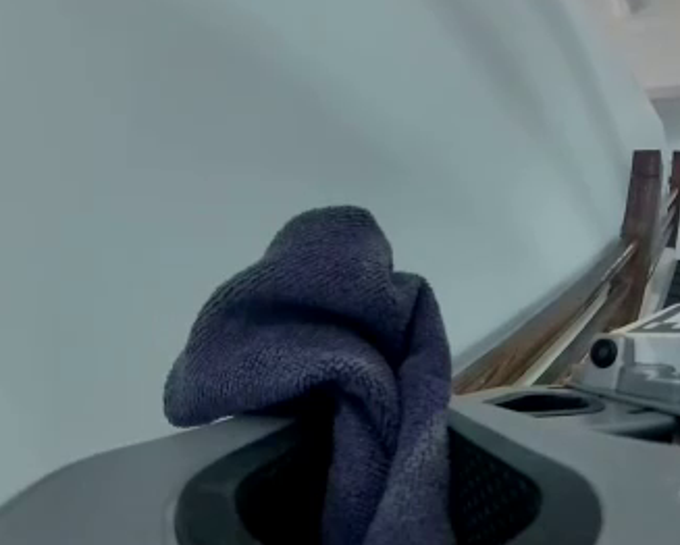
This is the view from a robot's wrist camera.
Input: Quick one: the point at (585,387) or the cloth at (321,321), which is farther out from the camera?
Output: point at (585,387)
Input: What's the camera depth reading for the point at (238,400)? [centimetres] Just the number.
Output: 8.3
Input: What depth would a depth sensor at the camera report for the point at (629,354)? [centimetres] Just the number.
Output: 13.1
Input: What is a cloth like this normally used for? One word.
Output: Cleaning
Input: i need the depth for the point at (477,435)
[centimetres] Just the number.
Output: 7.1
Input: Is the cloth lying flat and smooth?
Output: No, it's bunched up.
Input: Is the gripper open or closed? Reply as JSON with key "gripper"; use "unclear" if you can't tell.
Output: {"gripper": "unclear"}
